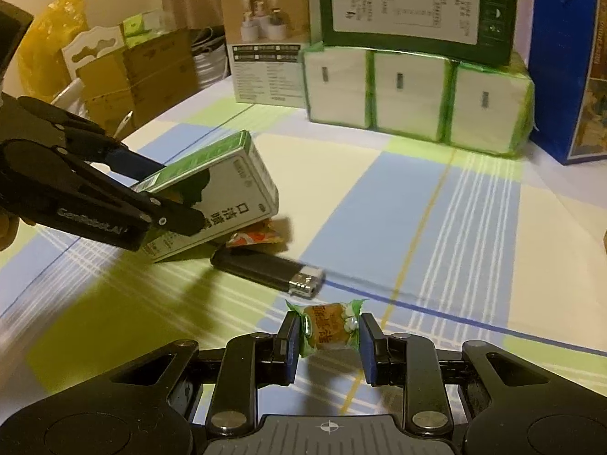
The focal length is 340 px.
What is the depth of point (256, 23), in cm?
37.2
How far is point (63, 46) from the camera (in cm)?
87.5
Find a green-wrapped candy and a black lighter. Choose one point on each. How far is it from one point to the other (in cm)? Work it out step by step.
Green-wrapped candy: pixel (328, 326), depth ≈ 14.0 cm
Black lighter: pixel (267, 268), depth ≈ 22.9 cm
Offset across the image ≈ 4.5 cm
Depth offset = 22.9 − 14.0 = 8.9 cm
Distance = √(offset across the image² + depth offset²) = √(4.5² + 8.9²) = 10.0 cm
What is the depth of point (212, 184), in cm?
21.3
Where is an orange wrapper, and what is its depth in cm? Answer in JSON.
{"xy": [256, 237], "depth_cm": 23.9}
